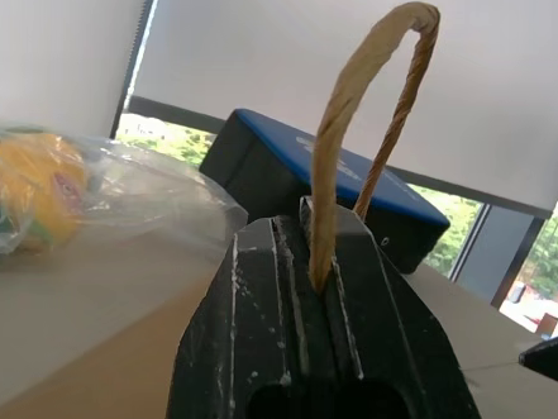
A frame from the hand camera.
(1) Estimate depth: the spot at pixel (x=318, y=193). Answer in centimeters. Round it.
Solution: Measured from the camera, the spot at pixel (x=318, y=193) is 7 cm away.
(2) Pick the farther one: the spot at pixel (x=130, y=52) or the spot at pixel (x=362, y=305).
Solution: Looking at the spot at pixel (x=130, y=52) and the spot at pixel (x=362, y=305), the one further back is the spot at pixel (x=130, y=52).
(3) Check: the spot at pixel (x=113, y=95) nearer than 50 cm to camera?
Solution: no
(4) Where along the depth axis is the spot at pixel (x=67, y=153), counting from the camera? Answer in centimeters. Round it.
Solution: In this image, the depth of the spot at pixel (x=67, y=153) is roughly 47 cm.
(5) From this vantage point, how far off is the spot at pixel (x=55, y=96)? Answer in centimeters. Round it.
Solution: The spot at pixel (x=55, y=96) has a depth from the camera of 72 cm.
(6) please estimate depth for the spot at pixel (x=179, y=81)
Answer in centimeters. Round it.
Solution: From the lens, the spot at pixel (x=179, y=81) is about 81 cm away.
